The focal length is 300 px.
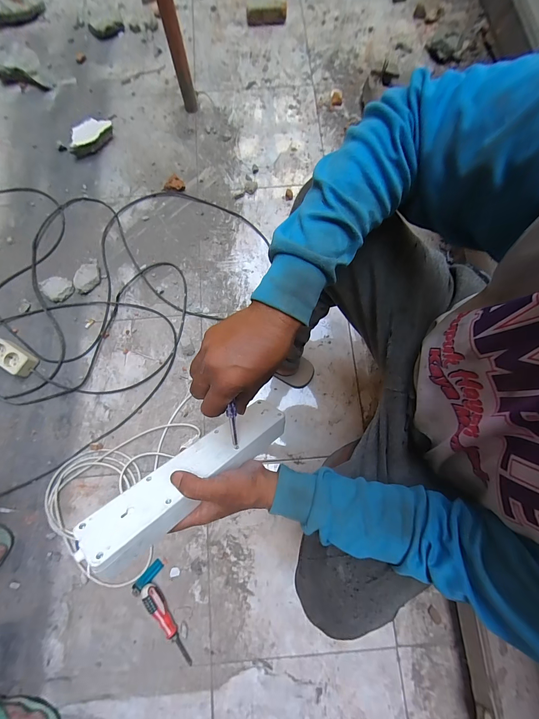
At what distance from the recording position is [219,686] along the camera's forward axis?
2.057 ft

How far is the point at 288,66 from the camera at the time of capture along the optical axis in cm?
106.8

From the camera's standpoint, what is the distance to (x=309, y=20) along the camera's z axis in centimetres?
117.8

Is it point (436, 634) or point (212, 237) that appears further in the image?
point (212, 237)

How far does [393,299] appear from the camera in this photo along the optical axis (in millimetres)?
416

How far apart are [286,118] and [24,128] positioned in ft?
2.823

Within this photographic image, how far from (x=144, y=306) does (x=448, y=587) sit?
2.735 feet

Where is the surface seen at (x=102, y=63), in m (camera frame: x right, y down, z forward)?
(-0.586, -1.042, 1.059)

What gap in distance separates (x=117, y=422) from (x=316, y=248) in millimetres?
691

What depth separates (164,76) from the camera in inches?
40.94

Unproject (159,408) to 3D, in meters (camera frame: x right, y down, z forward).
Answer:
(-0.280, 0.126, 0.766)

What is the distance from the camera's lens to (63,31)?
3.616ft

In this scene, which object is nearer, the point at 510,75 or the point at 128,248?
the point at 510,75

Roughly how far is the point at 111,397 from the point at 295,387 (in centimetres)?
47.1

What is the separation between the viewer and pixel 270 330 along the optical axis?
280mm

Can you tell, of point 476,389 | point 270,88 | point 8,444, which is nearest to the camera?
point 476,389

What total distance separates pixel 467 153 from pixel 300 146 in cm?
88.3

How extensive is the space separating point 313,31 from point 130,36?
677 millimetres

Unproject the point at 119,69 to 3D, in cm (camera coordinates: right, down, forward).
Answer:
(-52.4, -101.3, 105.3)

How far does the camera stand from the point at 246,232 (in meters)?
0.881

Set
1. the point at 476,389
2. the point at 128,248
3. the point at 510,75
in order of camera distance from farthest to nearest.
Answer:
1. the point at 128,248
2. the point at 476,389
3. the point at 510,75

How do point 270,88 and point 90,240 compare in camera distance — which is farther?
point 270,88

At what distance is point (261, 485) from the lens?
0.354m
